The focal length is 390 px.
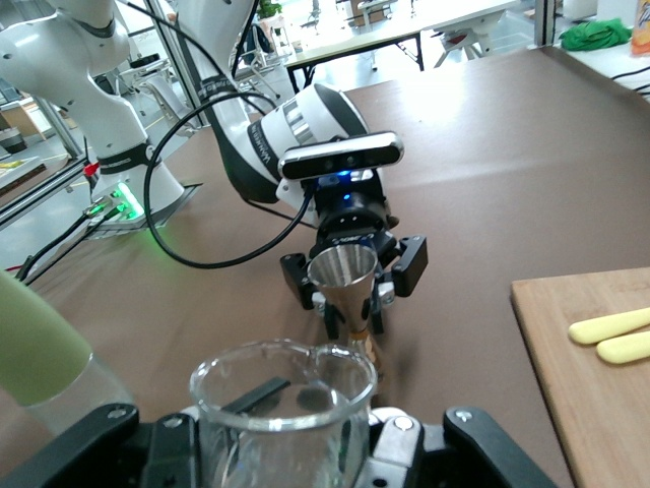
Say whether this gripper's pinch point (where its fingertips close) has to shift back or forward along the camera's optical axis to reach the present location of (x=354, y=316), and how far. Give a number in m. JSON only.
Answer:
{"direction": "forward", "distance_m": 0.137}

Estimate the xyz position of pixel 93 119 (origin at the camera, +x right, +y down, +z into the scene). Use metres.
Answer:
(-0.443, -0.240, 0.738)

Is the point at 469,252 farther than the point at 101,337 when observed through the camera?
No

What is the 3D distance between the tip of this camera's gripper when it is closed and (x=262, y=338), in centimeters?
31.6

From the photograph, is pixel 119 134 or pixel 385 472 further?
pixel 119 134

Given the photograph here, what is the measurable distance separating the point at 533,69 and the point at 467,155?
0.50 meters

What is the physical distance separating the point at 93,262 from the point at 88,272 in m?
0.04

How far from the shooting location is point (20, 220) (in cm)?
140.4

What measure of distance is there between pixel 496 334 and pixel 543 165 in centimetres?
36.4

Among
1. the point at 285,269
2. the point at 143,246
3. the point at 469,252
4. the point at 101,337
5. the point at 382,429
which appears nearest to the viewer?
the point at 382,429

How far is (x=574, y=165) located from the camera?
599mm

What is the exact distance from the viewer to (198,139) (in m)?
1.34

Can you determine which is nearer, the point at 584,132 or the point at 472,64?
the point at 584,132

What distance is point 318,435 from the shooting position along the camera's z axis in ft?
0.32

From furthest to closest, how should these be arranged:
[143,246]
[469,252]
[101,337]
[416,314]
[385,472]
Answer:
[143,246]
[101,337]
[469,252]
[416,314]
[385,472]

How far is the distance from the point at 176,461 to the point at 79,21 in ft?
2.69

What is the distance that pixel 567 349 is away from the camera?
333 mm

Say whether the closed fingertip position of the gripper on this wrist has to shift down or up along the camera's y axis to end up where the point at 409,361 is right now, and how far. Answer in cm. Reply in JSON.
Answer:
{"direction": "down", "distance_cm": 5.4}

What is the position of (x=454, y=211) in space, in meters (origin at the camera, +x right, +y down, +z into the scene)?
(0.187, -0.050, 0.579)

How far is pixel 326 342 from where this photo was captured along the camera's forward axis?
0.44 m

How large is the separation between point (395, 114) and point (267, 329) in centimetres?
73.7

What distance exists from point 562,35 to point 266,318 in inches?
47.73

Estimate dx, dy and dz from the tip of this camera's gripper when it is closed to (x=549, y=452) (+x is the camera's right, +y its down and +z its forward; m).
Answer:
(0.176, 0.094, 0.125)

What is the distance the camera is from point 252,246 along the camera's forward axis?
652 mm

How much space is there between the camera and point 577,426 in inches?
11.13

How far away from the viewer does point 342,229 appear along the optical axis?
38.6cm

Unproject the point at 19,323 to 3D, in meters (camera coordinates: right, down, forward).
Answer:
(-0.262, 0.066, 0.331)
